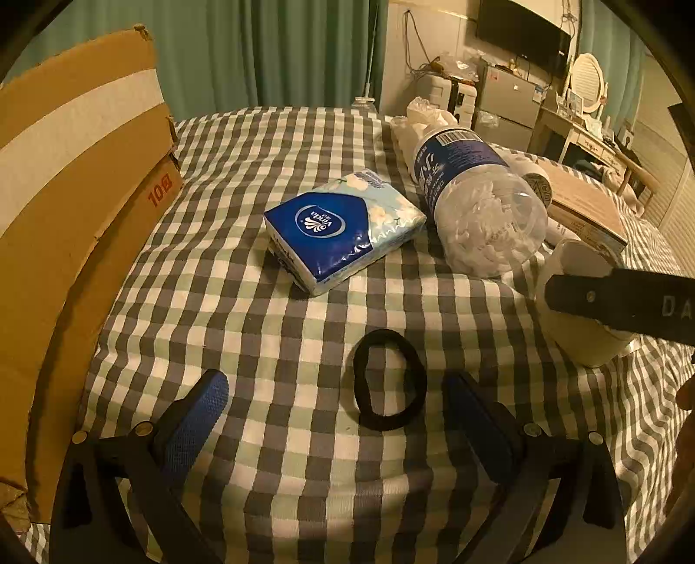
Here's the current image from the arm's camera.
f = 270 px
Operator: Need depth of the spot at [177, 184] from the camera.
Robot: 17.6 centimetres
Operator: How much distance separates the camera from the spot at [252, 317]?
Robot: 11.9 centimetres
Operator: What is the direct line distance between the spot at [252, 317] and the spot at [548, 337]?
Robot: 15.4 centimetres
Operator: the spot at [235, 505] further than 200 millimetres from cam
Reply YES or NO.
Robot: NO
